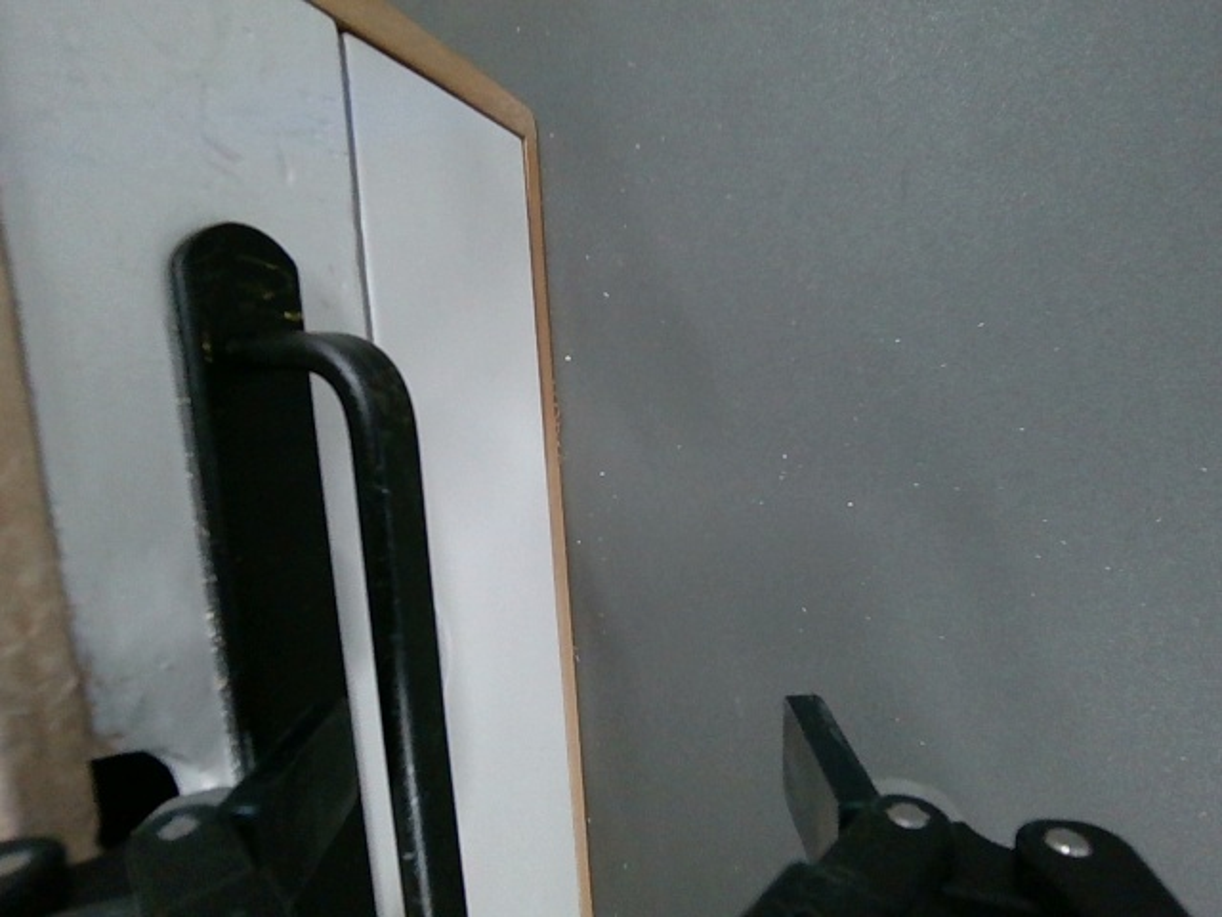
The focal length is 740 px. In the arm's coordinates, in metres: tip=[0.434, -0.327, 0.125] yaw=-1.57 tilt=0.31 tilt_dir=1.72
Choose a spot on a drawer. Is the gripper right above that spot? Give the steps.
Drawer: pixel (449, 478)
Where the gripper would land: (694, 579)
Offset right in the picture ≈ -0.055 m
Offset up in the picture ≈ 0.051 m
Picture right, in the arm's axes = (cos(yaw), sin(yaw)) = (cos(-1.57), sin(-1.57)) = (0.001, -1.000)
Picture up, in the arm's axes = (-sin(yaw), cos(yaw)) = (1.000, 0.001)
Move = offset right × picture right + offset up × picture up = -0.055 × (0.001, -1.000) + 0.051 × (1.000, 0.001) = (0.051, 0.055) m
Goal = tip + move = (0.434, -0.327) + (0.051, 0.055) = (0.485, -0.272) m
Distance to move = √(0.051² + 0.055²) = 0.075 m
Lined up (within 0.02 m)? 0.075 ≥ 0.02, so no
